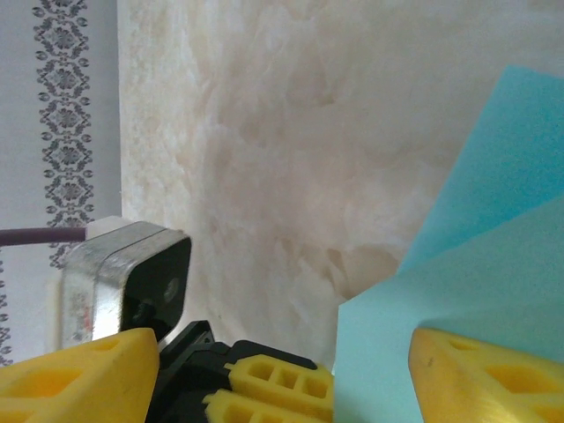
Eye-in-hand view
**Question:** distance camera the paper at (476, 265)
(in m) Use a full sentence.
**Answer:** The range from the camera to the paper at (476, 265) is 0.094 m.

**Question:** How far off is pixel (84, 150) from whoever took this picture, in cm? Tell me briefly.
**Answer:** The range from the camera to pixel (84, 150) is 57.1 cm.

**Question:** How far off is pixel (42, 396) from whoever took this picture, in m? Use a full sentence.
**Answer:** Seen from the camera, pixel (42, 396) lies at a depth of 0.070 m.

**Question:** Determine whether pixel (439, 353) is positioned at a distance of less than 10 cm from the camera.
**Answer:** yes

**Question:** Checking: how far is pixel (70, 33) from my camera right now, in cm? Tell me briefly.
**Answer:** In camera coordinates, pixel (70, 33) has a depth of 53.0 cm.

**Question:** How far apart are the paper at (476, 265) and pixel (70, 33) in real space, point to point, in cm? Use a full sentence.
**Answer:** In the real scene, the paper at (476, 265) and pixel (70, 33) are separated by 64.9 cm, point to point.

